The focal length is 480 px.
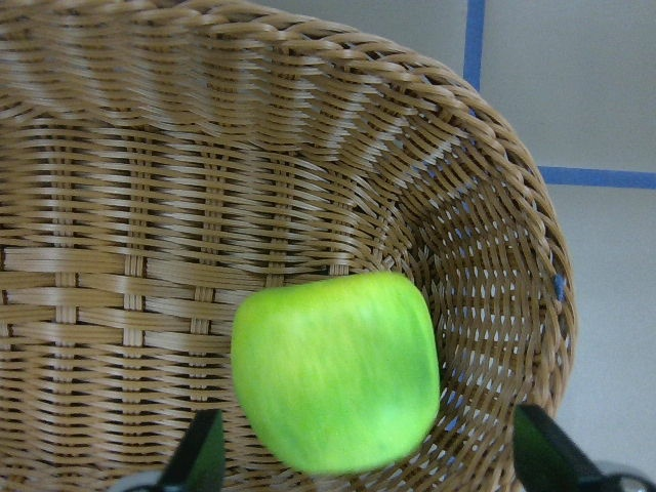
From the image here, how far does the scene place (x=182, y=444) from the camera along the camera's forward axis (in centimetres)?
12.4

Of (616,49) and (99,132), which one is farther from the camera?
(616,49)

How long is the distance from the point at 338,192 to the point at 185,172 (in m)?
0.08

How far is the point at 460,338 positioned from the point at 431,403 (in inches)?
1.99

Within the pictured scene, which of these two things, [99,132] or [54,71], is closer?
[54,71]

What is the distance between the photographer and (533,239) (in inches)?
8.14

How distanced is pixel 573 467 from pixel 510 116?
8.14 inches

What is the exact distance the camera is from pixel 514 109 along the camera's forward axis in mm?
268

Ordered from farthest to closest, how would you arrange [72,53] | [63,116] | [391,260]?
[391,260] → [63,116] → [72,53]

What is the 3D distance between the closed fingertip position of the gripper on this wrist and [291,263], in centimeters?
10.2

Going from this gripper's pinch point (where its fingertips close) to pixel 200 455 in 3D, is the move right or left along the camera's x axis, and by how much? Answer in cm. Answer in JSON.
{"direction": "left", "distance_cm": 4.5}

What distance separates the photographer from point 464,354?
0.25 m

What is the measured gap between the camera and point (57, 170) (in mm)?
219

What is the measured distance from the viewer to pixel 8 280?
0.22 m

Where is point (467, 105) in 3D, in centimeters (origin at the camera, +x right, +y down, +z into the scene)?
(5.7, -5.8, 19.6)

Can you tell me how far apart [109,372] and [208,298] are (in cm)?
5.9

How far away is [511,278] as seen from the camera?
0.22 m

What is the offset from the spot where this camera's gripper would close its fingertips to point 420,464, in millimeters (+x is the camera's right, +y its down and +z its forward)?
(34, 52, 79)

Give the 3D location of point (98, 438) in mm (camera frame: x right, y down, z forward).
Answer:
(-112, 93, 231)

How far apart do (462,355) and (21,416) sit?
8.60 inches

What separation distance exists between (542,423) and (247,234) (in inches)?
6.12

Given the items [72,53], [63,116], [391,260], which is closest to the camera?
[72,53]

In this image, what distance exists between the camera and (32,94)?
0.20m

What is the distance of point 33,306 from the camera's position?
22.2cm

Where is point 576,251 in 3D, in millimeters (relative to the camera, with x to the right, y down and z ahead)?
(148, 3, 285)

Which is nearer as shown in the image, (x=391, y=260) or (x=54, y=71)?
(x=54, y=71)

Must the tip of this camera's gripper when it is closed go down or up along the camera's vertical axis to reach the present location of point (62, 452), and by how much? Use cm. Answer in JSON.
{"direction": "down", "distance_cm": 4.1}
